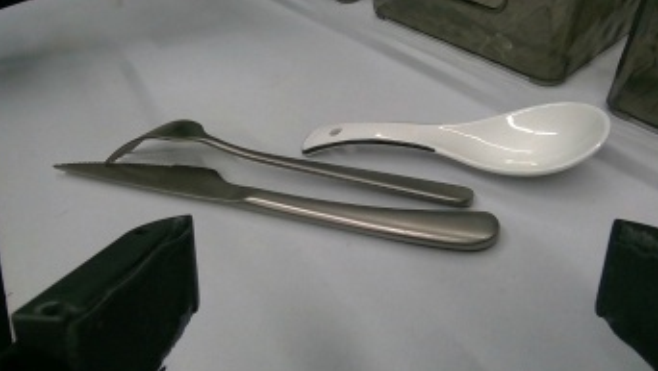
Q1. Of the steel knife at column 331, row 214 and the surface at column 597, row 266, which one is farther from the camera?
A1. The steel knife at column 331, row 214.

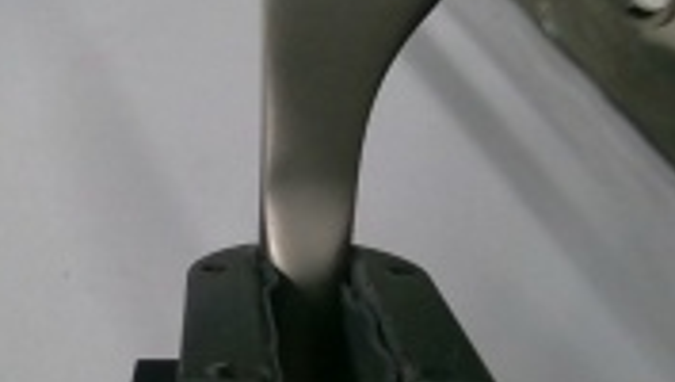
Q2. Of the metal utensil at column 345, row 5 and the surface at column 573, row 55, which one is farther from the camera?
A2. The surface at column 573, row 55.

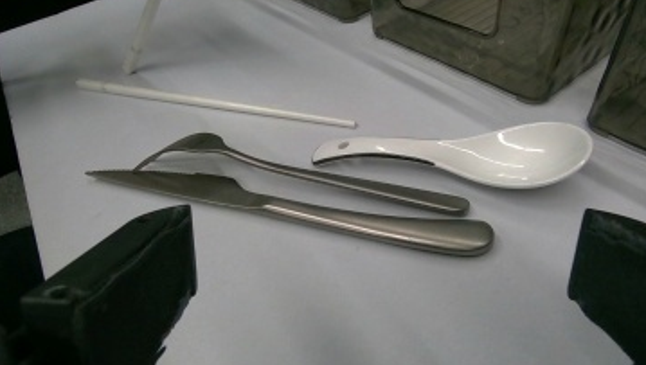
Q3. Of the surface at column 522, row 347 and the metal knife at column 321, row 211, which one is farther from the camera?
A3. The metal knife at column 321, row 211.

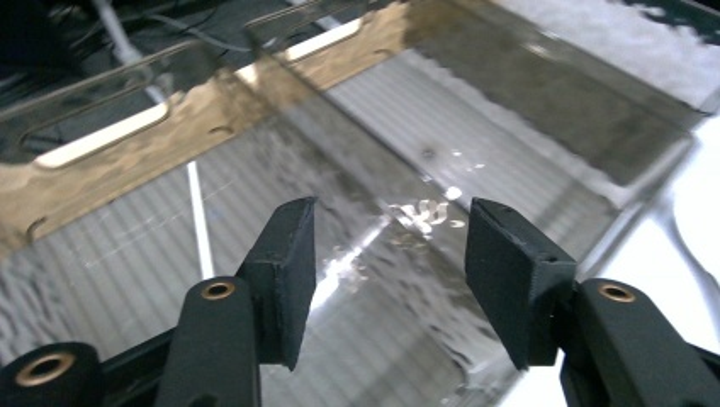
Q4. Of the surface at column 641, row 172 and the surface at column 199, row 304, which one is farther from the camera?
A4. The surface at column 641, row 172.

